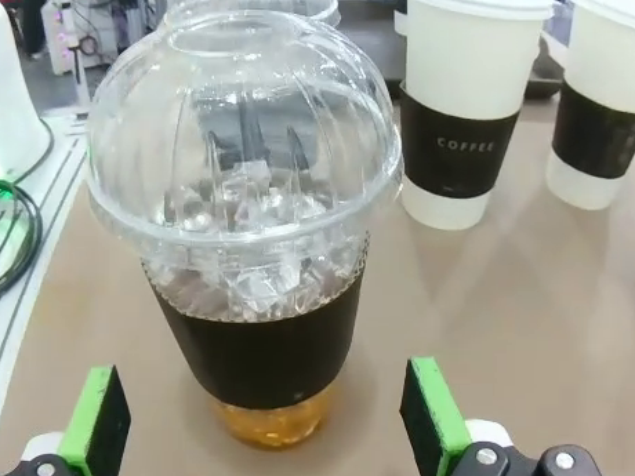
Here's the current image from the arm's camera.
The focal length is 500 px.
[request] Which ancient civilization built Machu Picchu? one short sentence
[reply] The Inca built Machu Picchu.
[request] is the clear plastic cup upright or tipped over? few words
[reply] Standing upright
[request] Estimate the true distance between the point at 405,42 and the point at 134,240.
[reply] The real-world distance between the point at 405,42 and the point at 134,240 is approximately 571 millimeters.
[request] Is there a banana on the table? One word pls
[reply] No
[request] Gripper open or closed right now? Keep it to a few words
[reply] It's open
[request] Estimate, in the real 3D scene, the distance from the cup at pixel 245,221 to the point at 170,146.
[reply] From the cup at pixel 245,221 to the point at 170,146 it is 24 millimeters.
